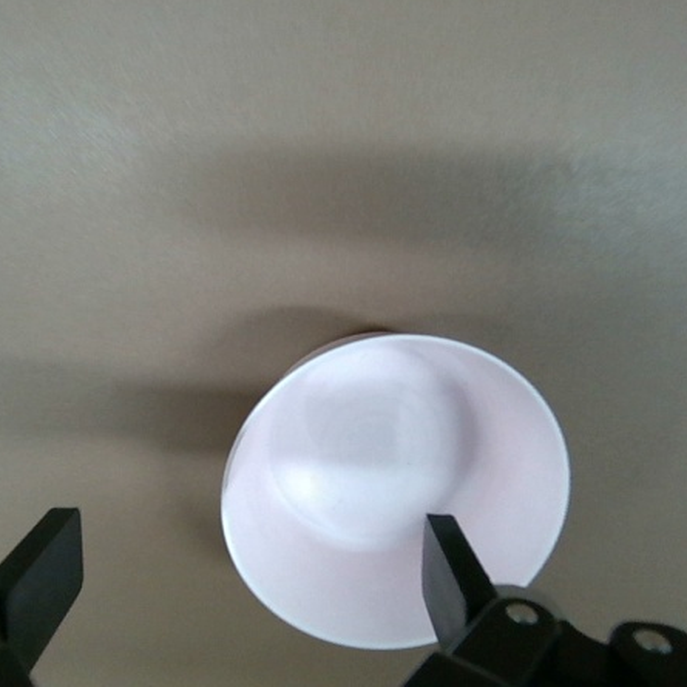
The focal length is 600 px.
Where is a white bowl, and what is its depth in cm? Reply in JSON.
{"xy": [386, 431], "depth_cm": 23.5}
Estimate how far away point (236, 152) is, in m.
0.214
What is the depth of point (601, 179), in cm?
22.4
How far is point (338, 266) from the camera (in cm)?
22.7
